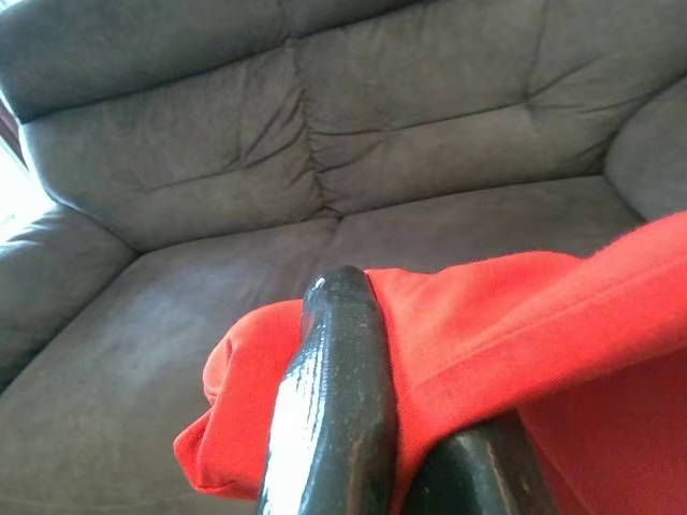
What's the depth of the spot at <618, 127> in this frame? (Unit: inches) 26.0 in
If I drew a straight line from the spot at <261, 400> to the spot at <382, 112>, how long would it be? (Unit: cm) 73.4 cm
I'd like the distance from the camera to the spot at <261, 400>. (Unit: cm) 8.0 cm
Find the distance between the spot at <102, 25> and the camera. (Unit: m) 0.809 m
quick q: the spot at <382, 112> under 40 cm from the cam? no
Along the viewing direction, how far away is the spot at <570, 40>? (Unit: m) 0.643 m
